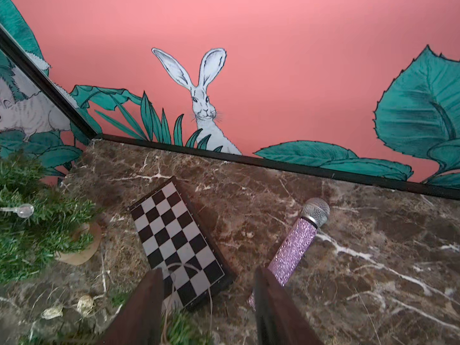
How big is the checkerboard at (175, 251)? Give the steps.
Physical size ≈ 27.1 cm
Edges: (143, 198), (204, 300)
Size in the image = √((204 - 143)² + (300 - 198)²) = 119 px
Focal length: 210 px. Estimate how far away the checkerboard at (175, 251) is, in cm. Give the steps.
Depth = focal length × physical size / size in the image = 210 × 27.1 / 119 = 47.8 cm
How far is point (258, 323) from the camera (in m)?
0.089
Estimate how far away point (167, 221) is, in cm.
51.6
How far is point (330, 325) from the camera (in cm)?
36.2
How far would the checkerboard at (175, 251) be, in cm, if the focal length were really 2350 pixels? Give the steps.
Depth = focal length × physical size / size in the image = 2350 × 27.1 / 119 = 535.2 cm
